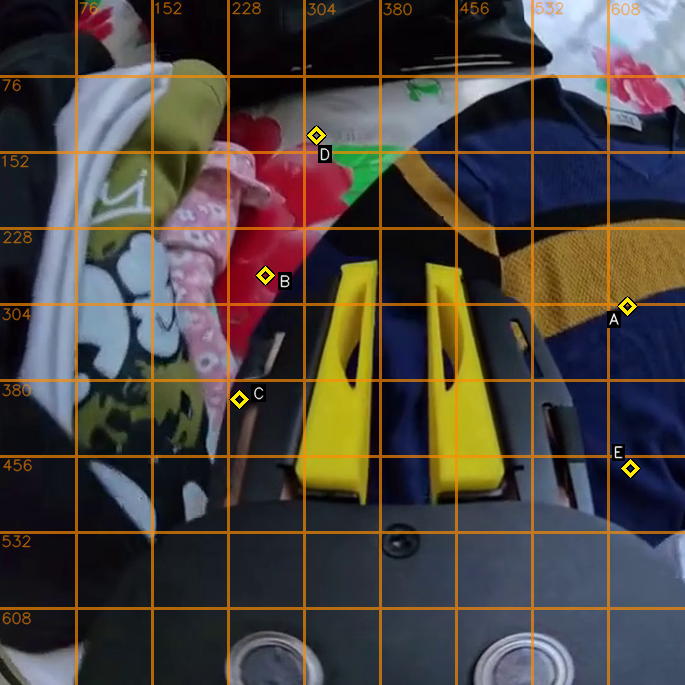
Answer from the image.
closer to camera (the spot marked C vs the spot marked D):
The spot marked C
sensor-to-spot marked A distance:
24cm
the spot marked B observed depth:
25cm
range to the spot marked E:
24cm
